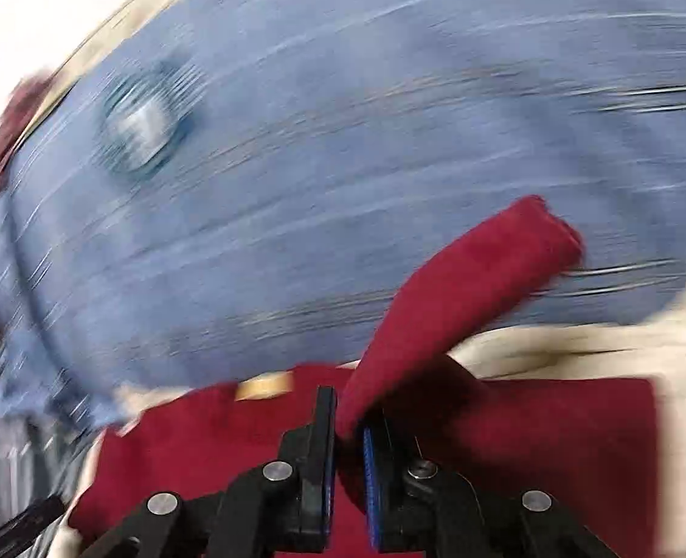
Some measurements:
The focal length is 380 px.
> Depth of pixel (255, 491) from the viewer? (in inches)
Approximately 2.4 inches.
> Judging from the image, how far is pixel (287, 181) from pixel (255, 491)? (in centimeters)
They're about 27.3 centimeters apart.
